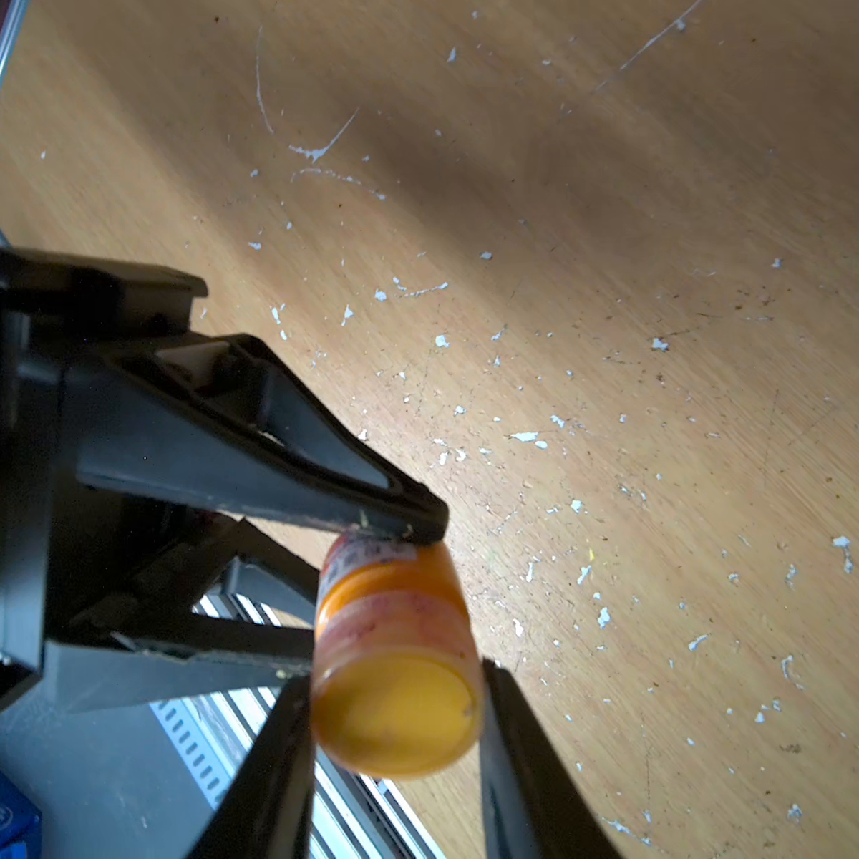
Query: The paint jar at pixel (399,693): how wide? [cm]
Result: 2.9 cm
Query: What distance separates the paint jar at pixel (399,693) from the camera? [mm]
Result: 79 mm
